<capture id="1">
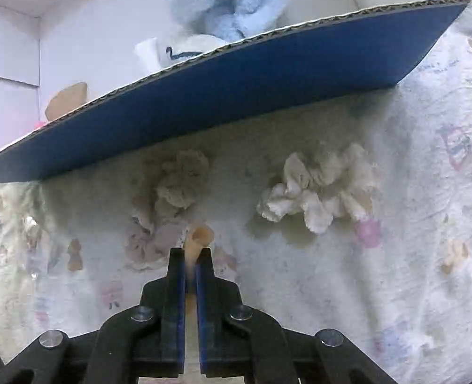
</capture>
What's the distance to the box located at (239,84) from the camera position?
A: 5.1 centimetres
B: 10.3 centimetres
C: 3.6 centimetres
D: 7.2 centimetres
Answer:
B
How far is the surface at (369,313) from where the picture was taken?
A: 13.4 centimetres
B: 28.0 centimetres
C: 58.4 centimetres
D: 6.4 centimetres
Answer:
A
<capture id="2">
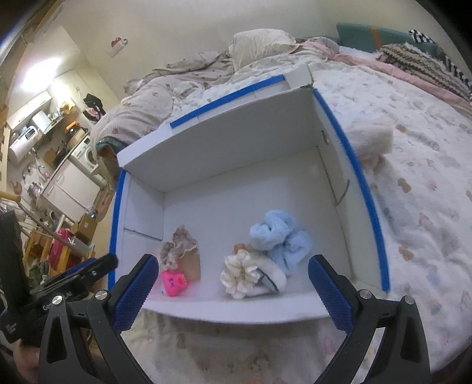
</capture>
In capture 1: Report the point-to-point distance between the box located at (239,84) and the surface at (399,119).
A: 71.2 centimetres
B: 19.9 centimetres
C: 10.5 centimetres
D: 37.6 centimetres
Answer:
C
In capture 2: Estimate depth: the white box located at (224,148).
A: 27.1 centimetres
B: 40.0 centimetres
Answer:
A
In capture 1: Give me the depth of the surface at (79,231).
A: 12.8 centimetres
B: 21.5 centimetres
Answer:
B
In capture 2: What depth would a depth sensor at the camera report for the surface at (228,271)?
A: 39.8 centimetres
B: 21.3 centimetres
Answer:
B
